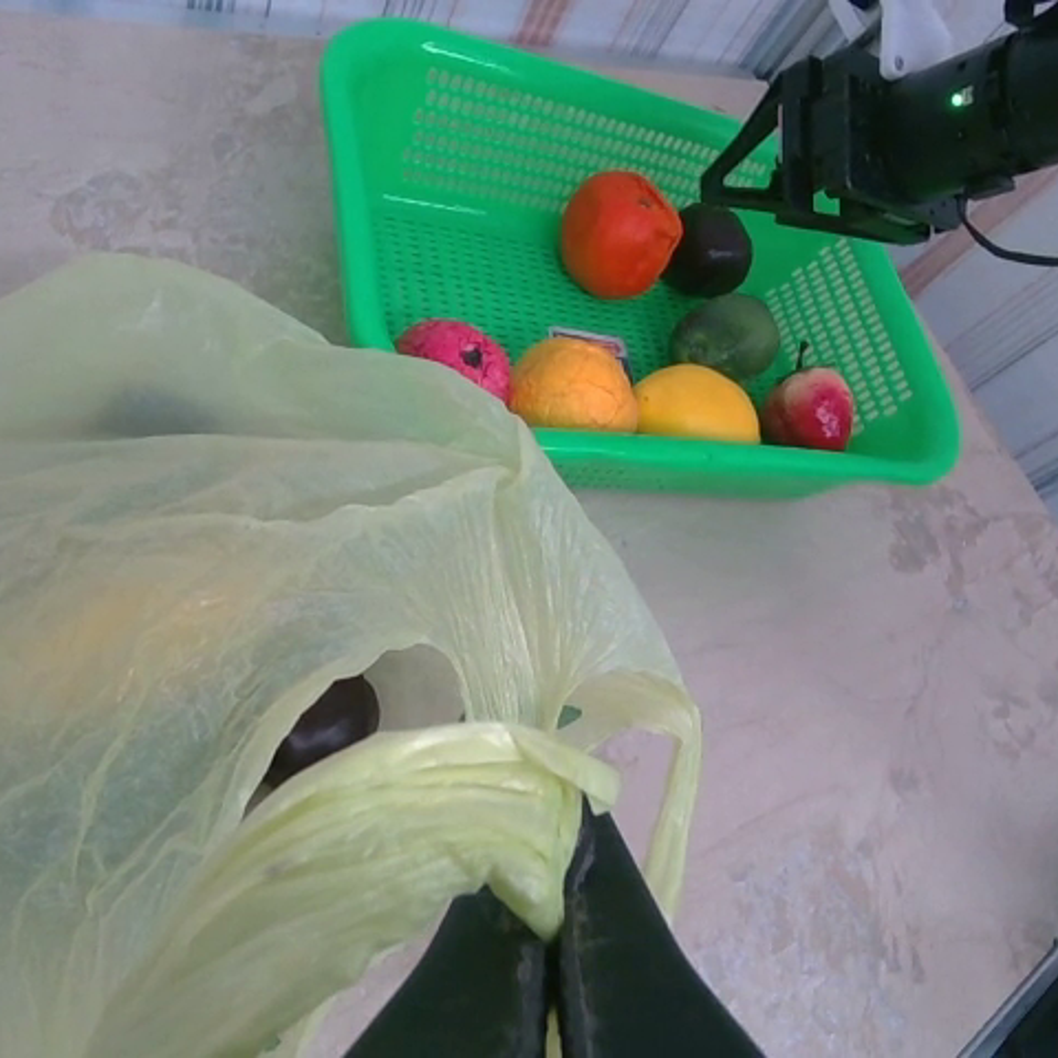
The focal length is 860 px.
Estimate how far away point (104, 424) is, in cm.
34.2
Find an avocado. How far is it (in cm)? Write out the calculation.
Location: (728, 336)
Endpoints: (682, 320), (777, 348)
Apparent size = sqrt((777 - 682)**2 + (348 - 320)**2) = 99 px
True size ~ 6.1 cm
Distance from the camera = focal length * true size / apparent size = 860 * 6.1 / 99 = 53.0 cm
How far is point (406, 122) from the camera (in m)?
0.482
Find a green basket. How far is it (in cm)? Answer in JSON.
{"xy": [463, 137], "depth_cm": 50.1}
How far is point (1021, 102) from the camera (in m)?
0.339
